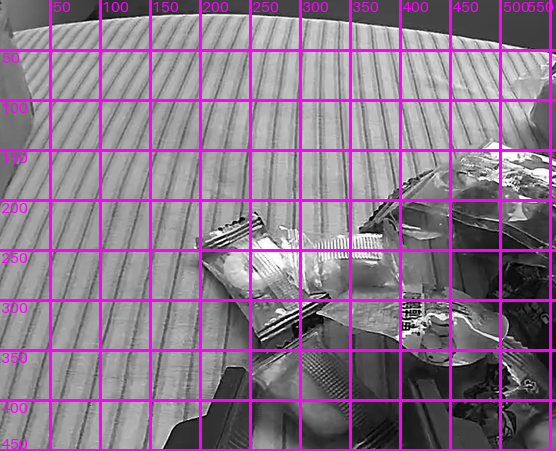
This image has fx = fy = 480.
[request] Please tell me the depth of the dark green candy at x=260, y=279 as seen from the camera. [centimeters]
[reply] 14 cm
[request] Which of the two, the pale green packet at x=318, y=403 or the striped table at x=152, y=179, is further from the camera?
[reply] the striped table
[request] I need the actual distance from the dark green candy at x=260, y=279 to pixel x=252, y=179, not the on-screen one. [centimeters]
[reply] 5 cm
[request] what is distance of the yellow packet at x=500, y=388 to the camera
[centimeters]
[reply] 11 cm
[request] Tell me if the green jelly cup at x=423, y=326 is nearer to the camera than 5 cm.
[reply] no
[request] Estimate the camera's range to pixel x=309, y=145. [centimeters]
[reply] 19 cm
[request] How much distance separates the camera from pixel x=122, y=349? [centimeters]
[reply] 13 cm
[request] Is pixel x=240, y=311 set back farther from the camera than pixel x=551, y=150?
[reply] no
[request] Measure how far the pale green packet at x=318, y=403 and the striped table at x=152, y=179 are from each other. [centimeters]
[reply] 10 cm
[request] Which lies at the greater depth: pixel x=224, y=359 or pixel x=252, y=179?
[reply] pixel x=252, y=179
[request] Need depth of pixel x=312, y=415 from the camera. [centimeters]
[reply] 11 cm
